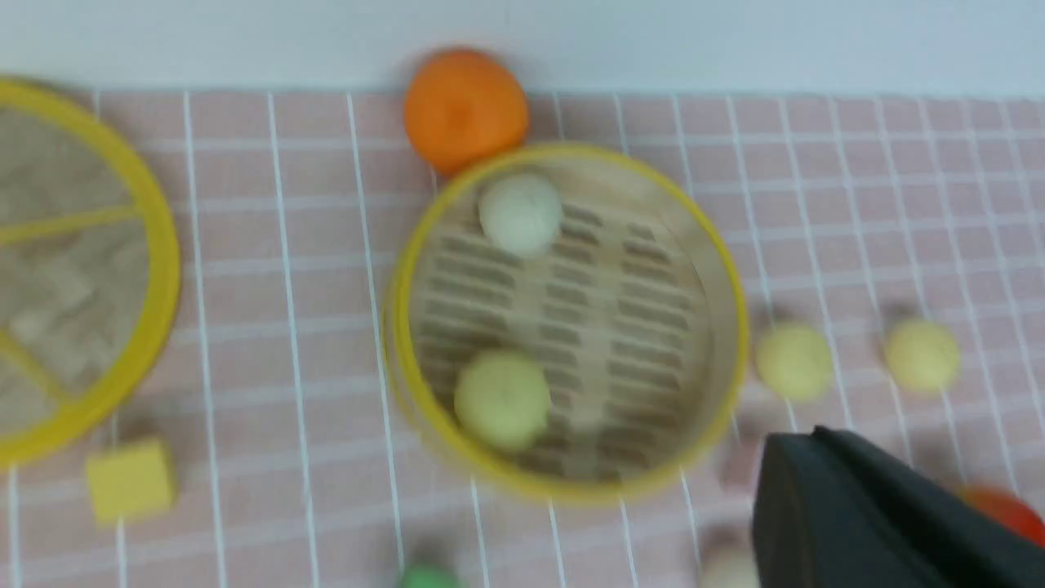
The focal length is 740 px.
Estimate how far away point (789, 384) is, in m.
0.53
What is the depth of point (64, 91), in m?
0.43
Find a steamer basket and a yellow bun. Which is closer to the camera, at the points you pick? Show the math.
Steamer basket: at (622, 307), depth: about 46.8 cm
Yellow bun: at (502, 397), depth: about 39.9 cm
Compare the depths: 39.9 < 46.8
Answer: yellow bun
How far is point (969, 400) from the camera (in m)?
0.64
